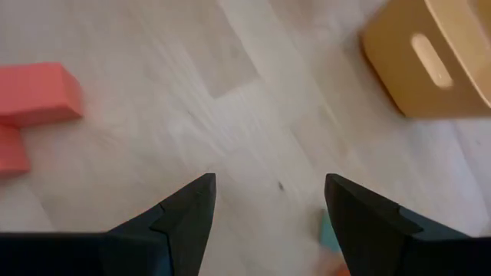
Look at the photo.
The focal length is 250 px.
**Question:** If I push the orange block at [40, 88] from its right side, will it move away from the centre or toward the centre of the photo?
**Answer:** Away from the centre

**Question:** If someone blew on the orange block at [40, 88] from the side facing away from the middle of the photo, which way would it drift in the image, left or right?
**Answer:** Right

